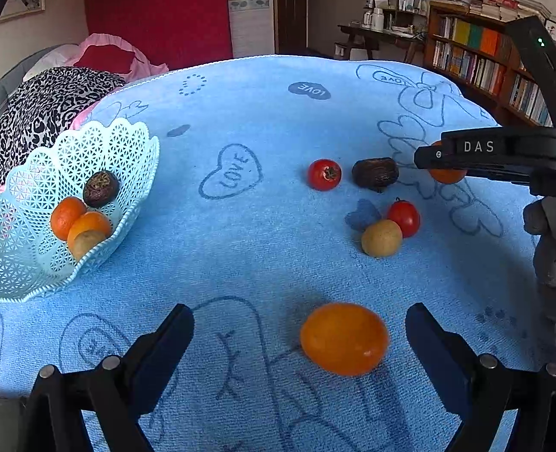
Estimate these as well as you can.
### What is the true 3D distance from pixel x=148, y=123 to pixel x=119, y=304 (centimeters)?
About 28.0 cm

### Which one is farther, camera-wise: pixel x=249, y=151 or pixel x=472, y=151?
Pixel x=249, y=151

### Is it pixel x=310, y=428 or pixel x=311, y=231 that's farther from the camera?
Pixel x=311, y=231

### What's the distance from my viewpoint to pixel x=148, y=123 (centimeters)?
About 33.2 cm

